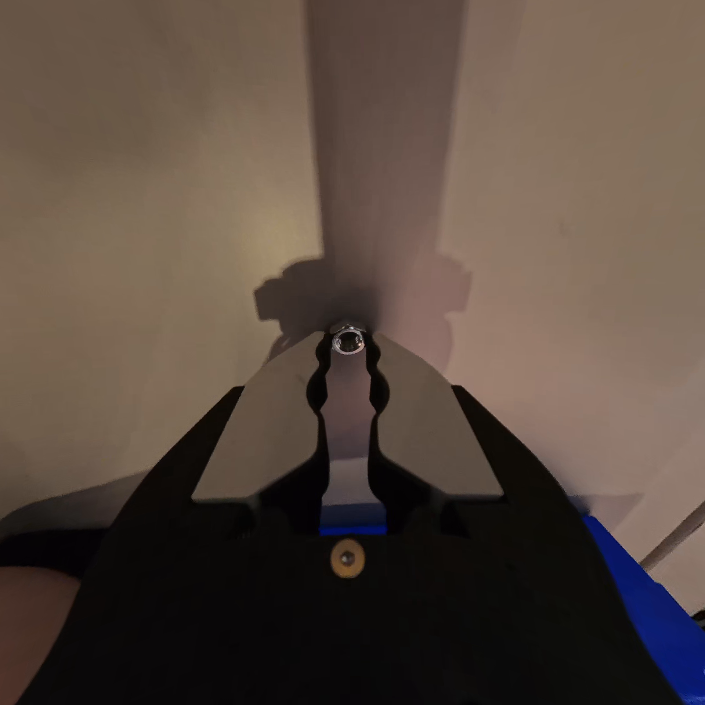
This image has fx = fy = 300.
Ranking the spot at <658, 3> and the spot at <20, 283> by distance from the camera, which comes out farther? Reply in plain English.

The spot at <20, 283> is deeper.

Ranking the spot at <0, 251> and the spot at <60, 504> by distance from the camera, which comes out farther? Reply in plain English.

The spot at <60, 504> is deeper.

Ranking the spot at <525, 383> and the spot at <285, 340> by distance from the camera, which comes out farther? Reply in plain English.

The spot at <525, 383> is deeper.

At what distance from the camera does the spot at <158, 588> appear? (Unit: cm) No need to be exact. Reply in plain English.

I'd say 5 centimeters.

